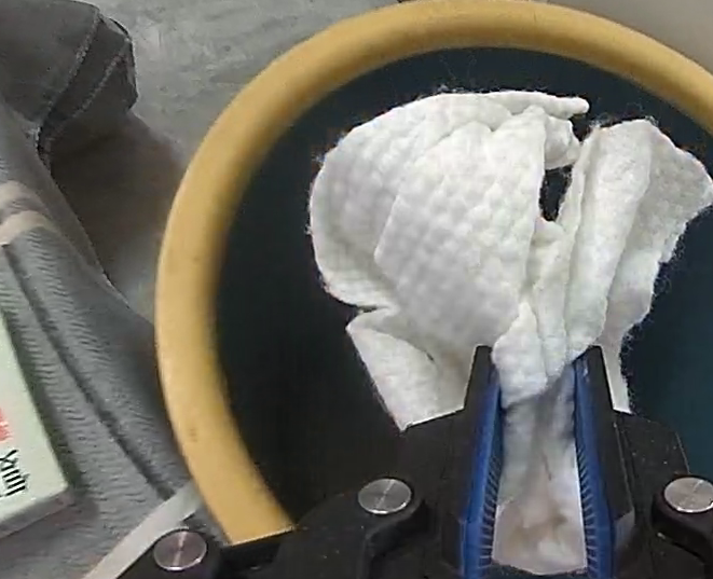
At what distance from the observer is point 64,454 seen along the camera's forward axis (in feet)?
0.616

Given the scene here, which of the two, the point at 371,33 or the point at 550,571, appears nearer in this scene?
the point at 550,571

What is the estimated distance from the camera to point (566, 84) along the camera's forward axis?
0.866 feet

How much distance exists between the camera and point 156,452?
19.4 centimetres

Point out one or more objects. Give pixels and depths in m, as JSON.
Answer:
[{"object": "crumpled paper towel", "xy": [487, 217], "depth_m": 0.113}]

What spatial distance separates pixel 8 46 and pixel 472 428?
34.1 centimetres

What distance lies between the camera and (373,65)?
0.237 meters

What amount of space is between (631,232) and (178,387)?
0.119 metres

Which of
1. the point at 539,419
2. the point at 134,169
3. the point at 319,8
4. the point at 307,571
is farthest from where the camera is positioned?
the point at 319,8

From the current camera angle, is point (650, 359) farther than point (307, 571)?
Yes

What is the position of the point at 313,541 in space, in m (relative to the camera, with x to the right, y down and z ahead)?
(-0.007, 0.031, 0.078)

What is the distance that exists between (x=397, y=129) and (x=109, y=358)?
0.429 ft

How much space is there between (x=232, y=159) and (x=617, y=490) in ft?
0.519

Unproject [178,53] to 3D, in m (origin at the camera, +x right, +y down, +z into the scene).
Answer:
(-0.168, -0.201, 0.556)

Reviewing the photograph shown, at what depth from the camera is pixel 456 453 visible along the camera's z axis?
91 millimetres

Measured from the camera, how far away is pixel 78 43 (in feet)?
1.171

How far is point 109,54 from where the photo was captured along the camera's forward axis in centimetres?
38.7

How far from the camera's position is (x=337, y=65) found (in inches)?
8.95
